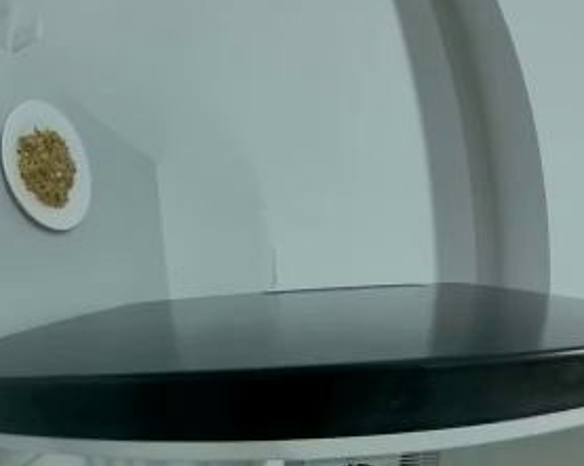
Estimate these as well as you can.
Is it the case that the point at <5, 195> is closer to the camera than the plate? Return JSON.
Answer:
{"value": true}
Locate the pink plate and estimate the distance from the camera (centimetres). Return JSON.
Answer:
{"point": null, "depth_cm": null}
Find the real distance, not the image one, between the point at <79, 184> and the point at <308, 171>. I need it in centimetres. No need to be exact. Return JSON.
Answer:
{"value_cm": 43}
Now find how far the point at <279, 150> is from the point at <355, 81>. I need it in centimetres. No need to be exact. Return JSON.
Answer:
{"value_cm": 23}
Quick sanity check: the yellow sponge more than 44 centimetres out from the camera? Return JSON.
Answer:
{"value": null}
